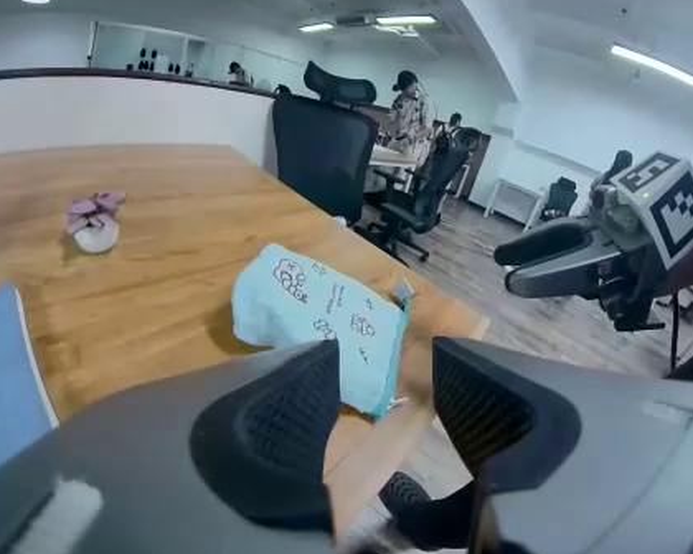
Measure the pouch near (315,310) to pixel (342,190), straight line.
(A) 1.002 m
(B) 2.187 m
(A) 1.002 m
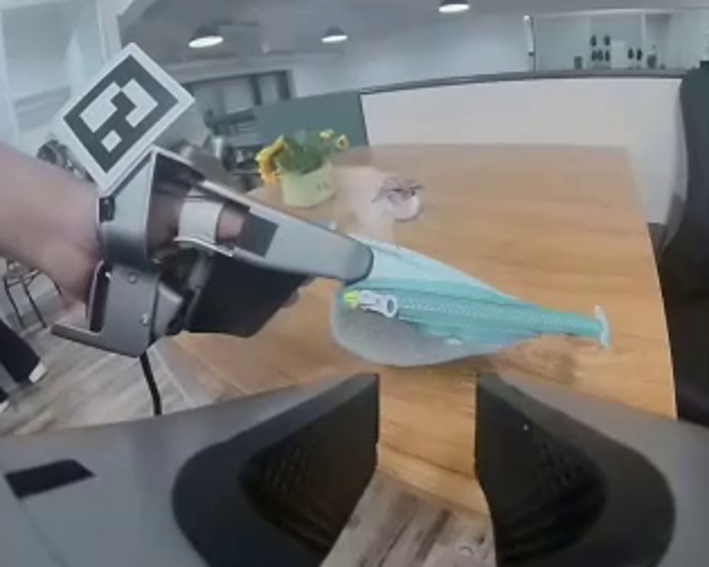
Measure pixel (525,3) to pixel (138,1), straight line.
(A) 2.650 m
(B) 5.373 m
(B) 5.373 m
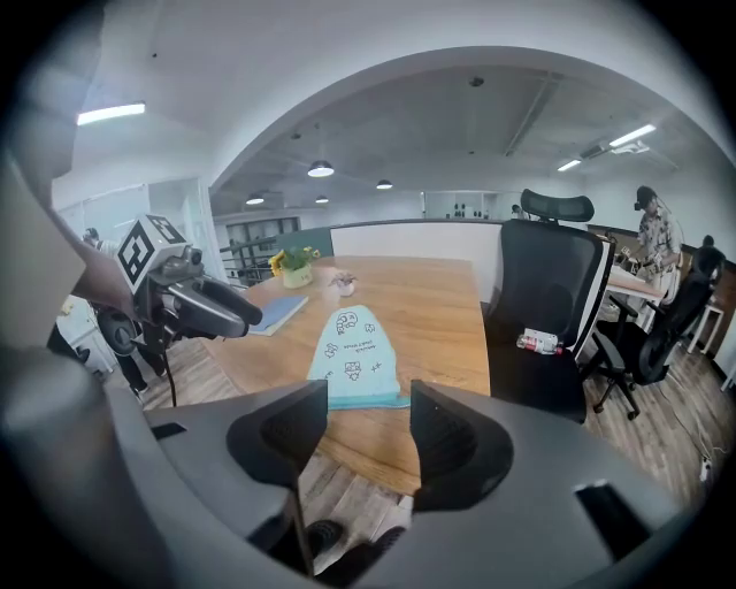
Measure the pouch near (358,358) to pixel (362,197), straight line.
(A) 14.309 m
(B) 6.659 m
(B) 6.659 m
